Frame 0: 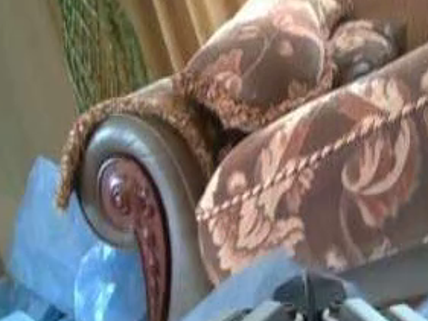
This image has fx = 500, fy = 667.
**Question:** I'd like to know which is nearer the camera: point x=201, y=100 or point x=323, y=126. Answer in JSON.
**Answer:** {"answer": "point x=323, y=126"}

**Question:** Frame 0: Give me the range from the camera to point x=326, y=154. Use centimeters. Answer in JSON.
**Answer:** {"answer_cm": 82.2}

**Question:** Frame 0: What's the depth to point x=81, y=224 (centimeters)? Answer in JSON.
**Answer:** {"answer_cm": 160.8}

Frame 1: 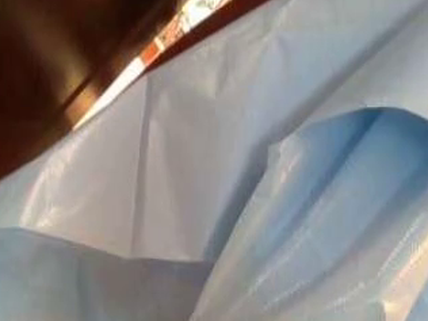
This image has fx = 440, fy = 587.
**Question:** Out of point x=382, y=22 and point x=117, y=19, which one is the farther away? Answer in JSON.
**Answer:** {"answer": "point x=117, y=19"}

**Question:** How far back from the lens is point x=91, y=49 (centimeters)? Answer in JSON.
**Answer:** {"answer_cm": 109.3}

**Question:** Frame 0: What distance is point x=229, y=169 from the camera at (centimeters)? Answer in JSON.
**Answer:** {"answer_cm": 96.3}

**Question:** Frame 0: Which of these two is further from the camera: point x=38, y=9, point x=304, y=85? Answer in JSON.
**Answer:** {"answer": "point x=38, y=9"}

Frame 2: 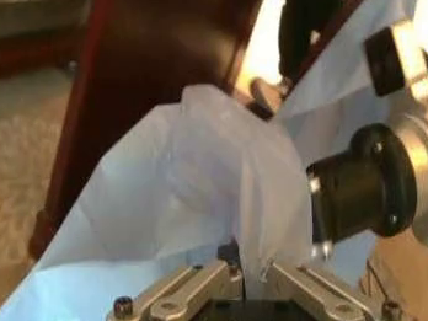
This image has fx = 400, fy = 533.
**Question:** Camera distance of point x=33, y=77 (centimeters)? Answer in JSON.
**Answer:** {"answer_cm": 121.2}

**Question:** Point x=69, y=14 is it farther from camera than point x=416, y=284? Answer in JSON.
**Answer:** {"answer": false}

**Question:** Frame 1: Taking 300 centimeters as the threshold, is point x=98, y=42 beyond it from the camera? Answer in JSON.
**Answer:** {"answer": false}

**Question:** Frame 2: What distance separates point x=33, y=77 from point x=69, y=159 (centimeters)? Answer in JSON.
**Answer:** {"answer_cm": 58.2}

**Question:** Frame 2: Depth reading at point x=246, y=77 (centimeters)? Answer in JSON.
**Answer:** {"answer_cm": 179.2}

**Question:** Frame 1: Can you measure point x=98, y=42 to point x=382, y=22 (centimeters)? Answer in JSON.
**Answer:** {"answer_cm": 94.7}

